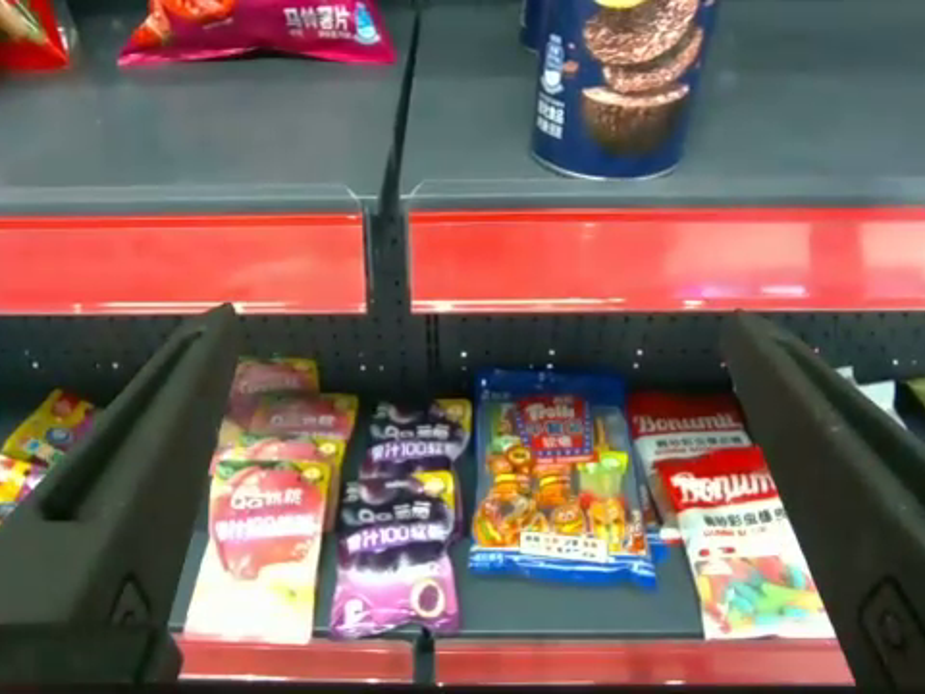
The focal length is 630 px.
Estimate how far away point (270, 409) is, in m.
0.694
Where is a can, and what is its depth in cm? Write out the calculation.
Location: (621, 45)
Endpoints: (537, 79), (693, 93)
Size in the image = √((693 − 537)² + (93 − 79)²) = 157 px
Physical size ≈ 5.9 cm
Depth = focal length × physical size / size in the image = 630 × 5.9 / 157 = 23.7 cm
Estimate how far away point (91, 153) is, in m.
0.286
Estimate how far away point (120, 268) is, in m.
0.253
